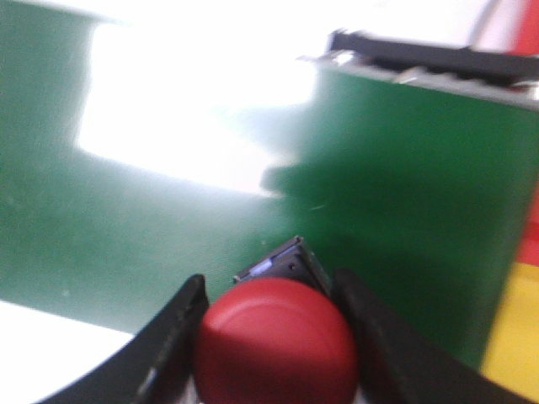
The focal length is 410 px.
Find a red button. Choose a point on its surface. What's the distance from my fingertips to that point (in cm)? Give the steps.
Where the fingertips would meet: pixel (277, 306), depth ≈ 11.7 cm
Red button: pixel (275, 341), depth ≈ 8.8 cm
Forward = object depth - fingertip depth = 8.8 - 11.7 = -2.9 cm
Right of the fingertips ≈ -0.1 cm
Down from the fingertips ≈ -0.1 cm
Total distance = √(forward² + right² + down²) = √((-2.9)² + (-0.1)² + (-0.1)²) = 2.9 cm
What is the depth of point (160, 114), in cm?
20.4
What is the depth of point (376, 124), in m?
0.20
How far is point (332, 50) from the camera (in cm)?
22.3
